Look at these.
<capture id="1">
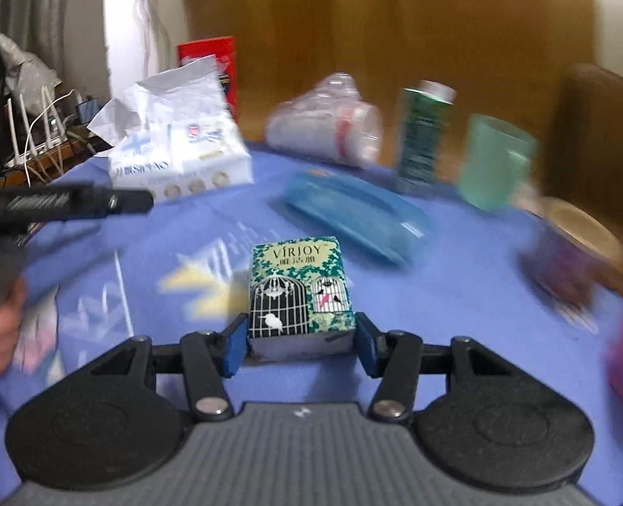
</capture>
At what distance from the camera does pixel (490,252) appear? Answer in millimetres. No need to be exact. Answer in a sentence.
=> The camera is 227 mm from pixel (490,252).
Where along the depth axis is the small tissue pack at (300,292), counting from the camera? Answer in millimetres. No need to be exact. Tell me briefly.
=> 134 mm, roughly.
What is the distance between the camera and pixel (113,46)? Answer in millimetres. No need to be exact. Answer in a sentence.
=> It's roughly 462 mm from the lens.
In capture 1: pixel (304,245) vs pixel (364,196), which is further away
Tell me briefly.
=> Looks like pixel (364,196).
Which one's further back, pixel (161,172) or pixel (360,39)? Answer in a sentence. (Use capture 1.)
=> Pixel (360,39) is the farther one.
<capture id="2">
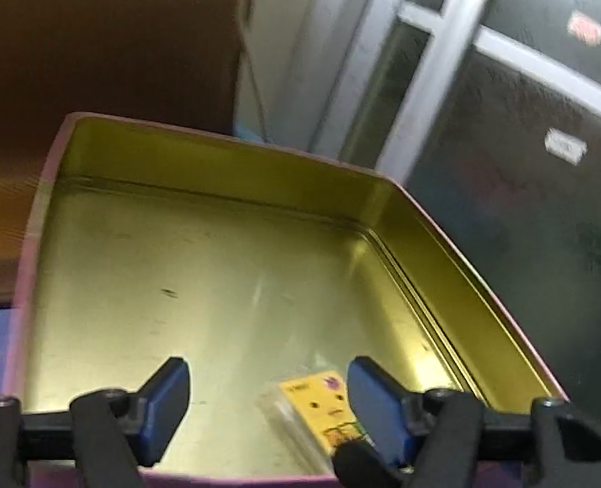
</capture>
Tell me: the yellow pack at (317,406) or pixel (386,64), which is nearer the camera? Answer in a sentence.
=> The yellow pack at (317,406) is nearer.
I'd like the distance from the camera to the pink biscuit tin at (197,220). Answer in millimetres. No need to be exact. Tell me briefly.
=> Around 410 mm.
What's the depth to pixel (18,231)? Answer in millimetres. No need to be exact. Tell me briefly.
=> Maybe 325 mm.
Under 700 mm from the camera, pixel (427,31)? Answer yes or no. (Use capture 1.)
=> yes
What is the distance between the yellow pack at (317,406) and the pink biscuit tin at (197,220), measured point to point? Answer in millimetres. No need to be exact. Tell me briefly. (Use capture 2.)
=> Close to 203 mm.
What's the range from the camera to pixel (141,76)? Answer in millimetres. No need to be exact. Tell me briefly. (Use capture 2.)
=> Close to 430 mm.
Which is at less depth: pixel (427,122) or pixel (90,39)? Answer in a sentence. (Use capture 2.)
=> The nearer one is pixel (90,39).
